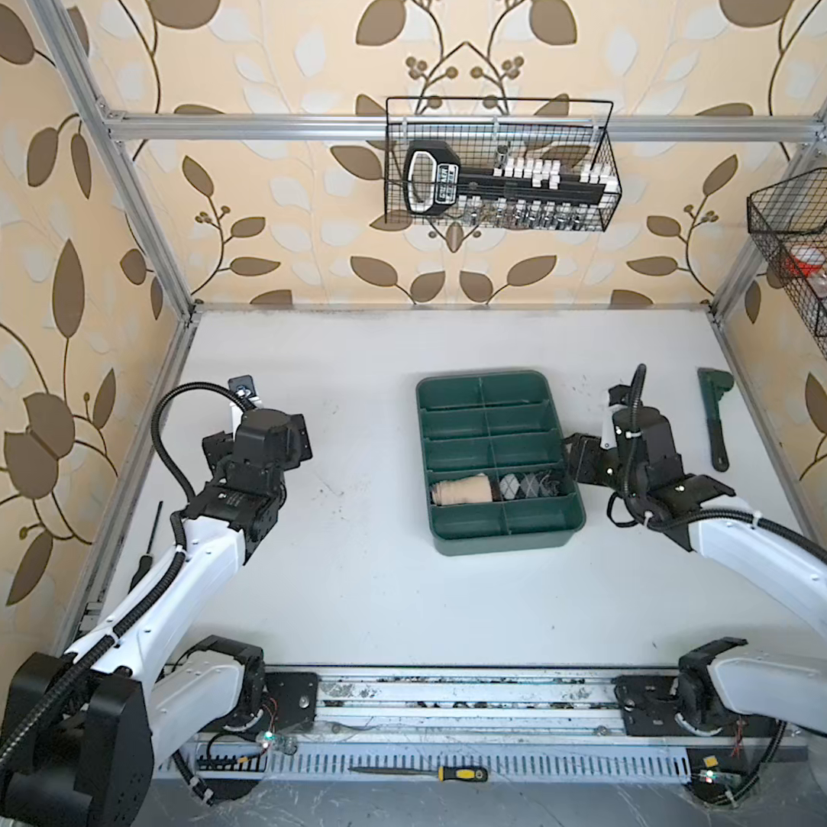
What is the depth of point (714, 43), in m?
0.844
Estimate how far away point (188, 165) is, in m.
1.006
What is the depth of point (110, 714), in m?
0.394
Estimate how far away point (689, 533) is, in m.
0.609
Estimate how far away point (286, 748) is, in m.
0.710
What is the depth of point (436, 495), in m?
0.886
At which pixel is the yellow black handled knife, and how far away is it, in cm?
(462, 773), 69.6 cm
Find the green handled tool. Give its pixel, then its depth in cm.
(712, 383), 107.3 cm
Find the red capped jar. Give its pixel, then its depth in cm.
(806, 260), 82.1 cm
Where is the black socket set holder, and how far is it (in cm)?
(435, 179), 84.9 cm
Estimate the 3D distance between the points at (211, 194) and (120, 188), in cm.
15.3
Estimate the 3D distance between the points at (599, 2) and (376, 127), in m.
0.368
